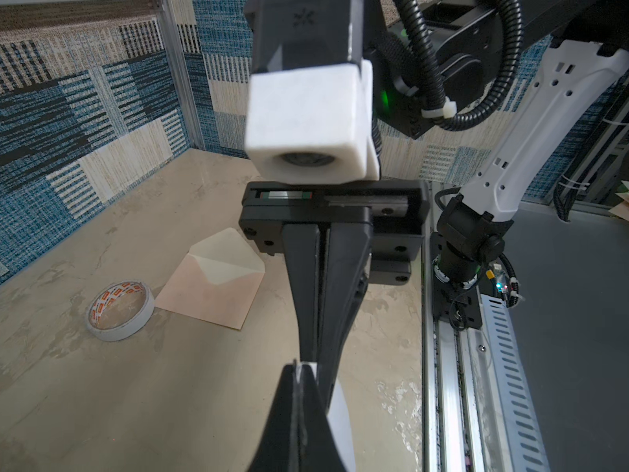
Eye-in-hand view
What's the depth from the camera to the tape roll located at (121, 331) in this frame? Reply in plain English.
Maybe 37.9 cm.
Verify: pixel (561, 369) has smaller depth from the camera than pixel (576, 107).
no
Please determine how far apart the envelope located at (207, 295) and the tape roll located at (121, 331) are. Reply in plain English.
Straight line: 12.9 cm.
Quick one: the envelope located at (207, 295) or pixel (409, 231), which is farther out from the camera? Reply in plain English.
The envelope located at (207, 295) is deeper.
